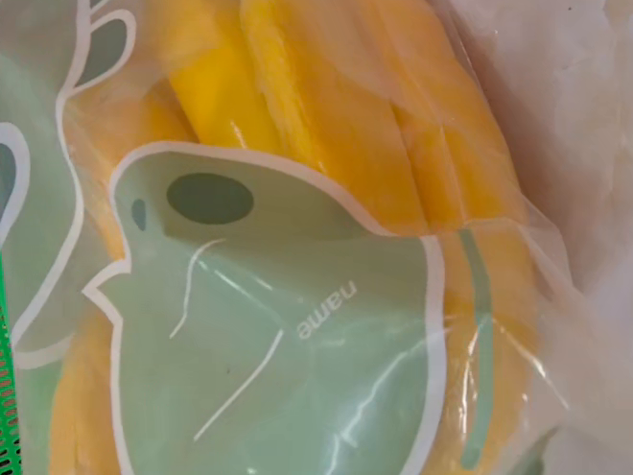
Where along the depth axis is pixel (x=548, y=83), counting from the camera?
Around 7.4 inches.
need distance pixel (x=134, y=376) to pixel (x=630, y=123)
Around 5.6 inches.
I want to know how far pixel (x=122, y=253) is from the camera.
Around 6.7 inches.
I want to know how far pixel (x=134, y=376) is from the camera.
Around 6.6 inches.
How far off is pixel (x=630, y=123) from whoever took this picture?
Around 6.6 inches.
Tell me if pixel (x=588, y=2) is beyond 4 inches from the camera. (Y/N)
Y.
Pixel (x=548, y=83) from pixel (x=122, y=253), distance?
Around 5.0 inches.
